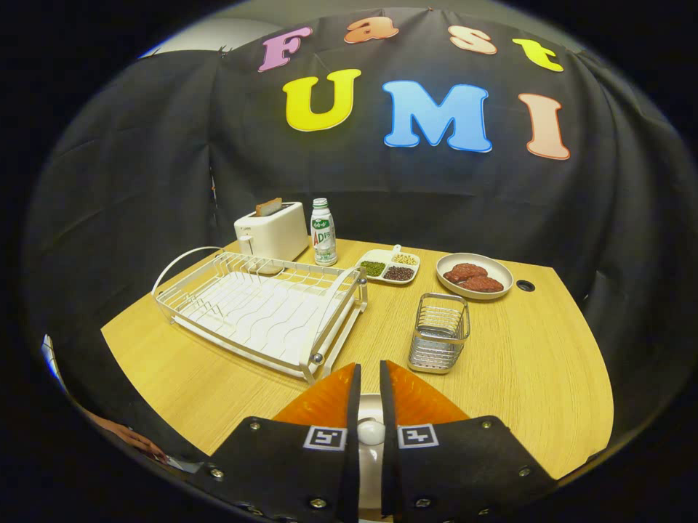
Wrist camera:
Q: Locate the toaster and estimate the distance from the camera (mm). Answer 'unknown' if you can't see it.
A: 273,229, 544 millimetres
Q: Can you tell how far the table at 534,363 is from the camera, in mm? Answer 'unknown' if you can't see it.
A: 266 millimetres
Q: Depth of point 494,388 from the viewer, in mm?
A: 247 millimetres
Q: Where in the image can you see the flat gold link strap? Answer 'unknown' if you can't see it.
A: unknown
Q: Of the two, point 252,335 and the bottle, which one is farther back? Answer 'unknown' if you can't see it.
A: the bottle
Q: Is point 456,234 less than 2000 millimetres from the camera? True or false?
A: true
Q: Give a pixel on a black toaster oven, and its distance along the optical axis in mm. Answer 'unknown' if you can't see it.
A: unknown
